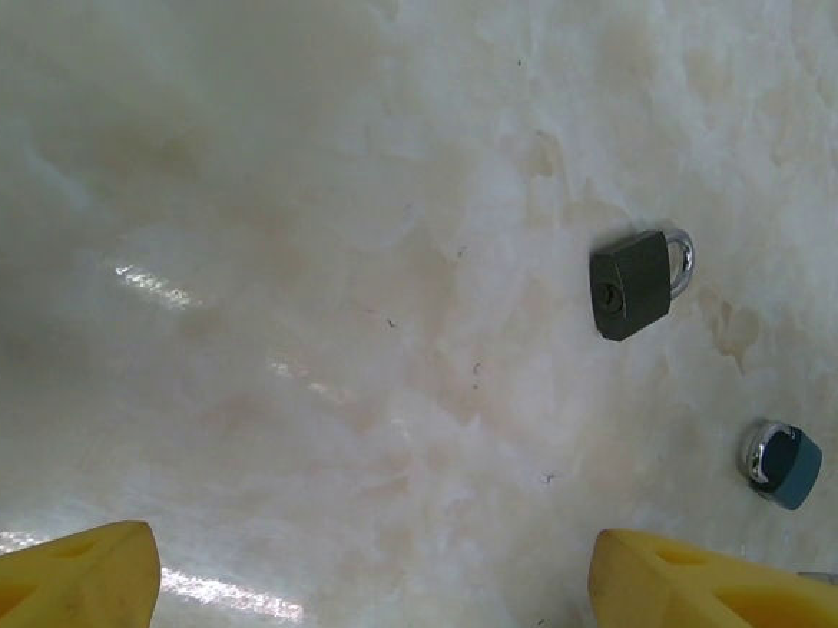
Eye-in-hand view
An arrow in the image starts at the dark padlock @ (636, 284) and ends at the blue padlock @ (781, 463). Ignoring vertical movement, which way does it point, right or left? right
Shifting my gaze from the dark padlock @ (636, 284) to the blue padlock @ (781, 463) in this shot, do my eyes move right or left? right
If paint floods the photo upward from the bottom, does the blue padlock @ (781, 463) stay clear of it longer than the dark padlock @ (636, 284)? no
